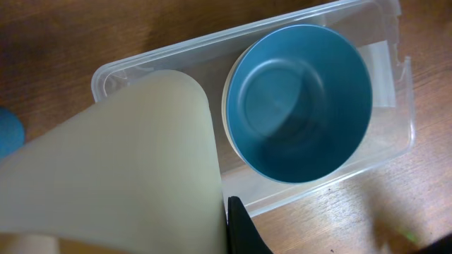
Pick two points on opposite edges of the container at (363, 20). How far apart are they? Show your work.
True span: about 18.6 cm
Edges: (239, 26), (288, 202)
Apparent span = sqrt((288 - 239)^2 + (202 - 26)^2) = 183 px
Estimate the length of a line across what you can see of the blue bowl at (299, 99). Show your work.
True span: about 16.5 cm
Edges: (299, 25), (299, 182)
Apparent span = 182 - 25 = 157 px
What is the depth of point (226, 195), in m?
0.339
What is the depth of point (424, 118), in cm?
38.9
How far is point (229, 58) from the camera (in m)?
0.310
